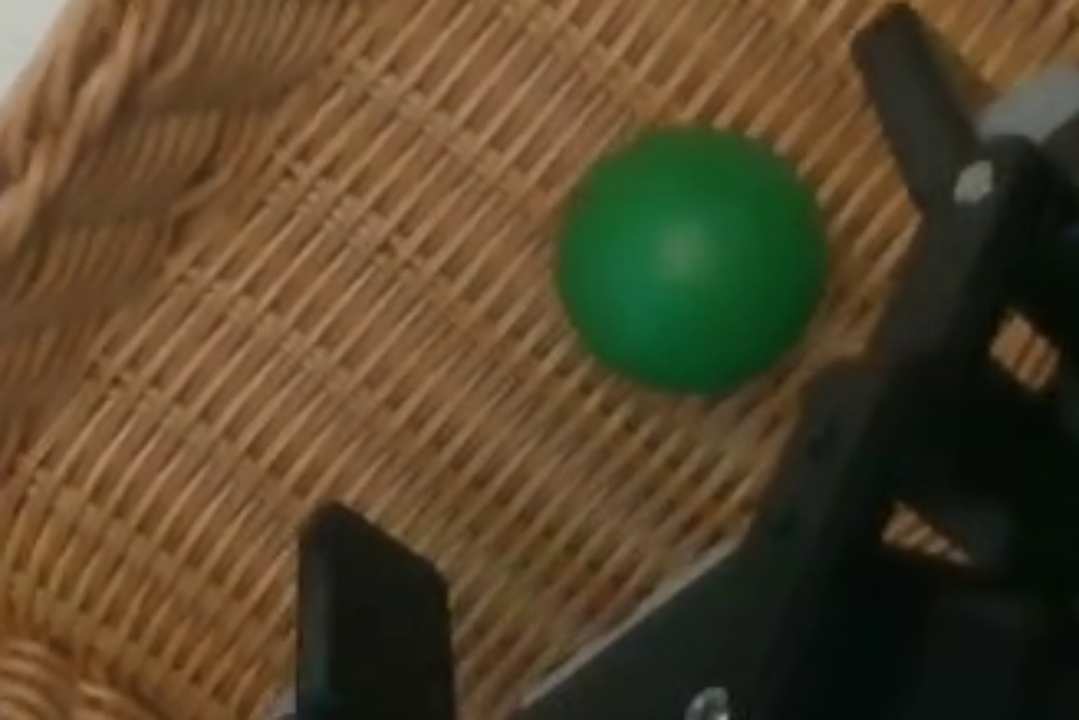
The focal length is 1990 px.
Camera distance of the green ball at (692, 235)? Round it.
0.33 metres

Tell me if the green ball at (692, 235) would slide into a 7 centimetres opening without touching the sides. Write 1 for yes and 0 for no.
1

